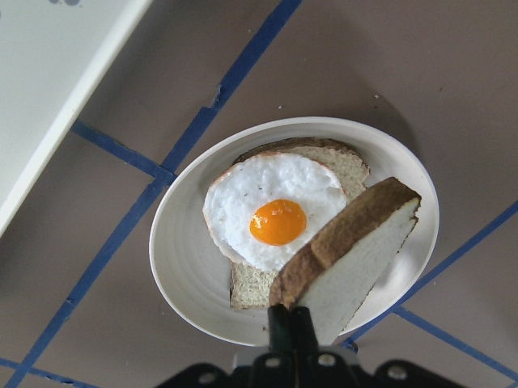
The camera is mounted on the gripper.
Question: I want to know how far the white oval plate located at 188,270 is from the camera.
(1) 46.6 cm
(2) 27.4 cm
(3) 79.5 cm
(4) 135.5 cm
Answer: 2

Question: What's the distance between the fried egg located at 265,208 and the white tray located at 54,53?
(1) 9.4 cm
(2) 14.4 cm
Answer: 2

